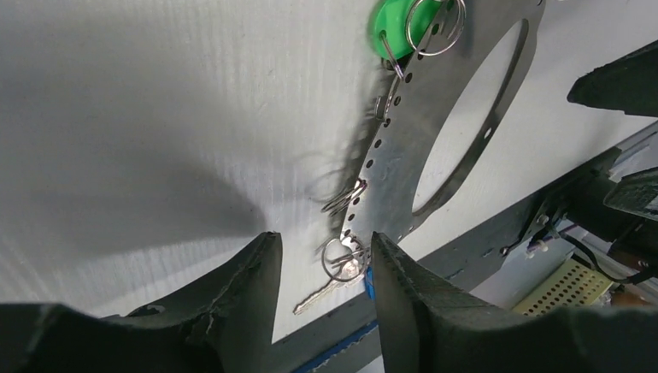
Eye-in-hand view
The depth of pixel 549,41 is 0.22m.
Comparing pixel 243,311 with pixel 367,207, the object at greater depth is pixel 367,207.
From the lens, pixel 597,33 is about 0.26m away.
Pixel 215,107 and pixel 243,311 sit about 0.06m from each other.
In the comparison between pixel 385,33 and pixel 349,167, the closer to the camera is pixel 385,33.
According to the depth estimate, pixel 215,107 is 0.11m from the camera.
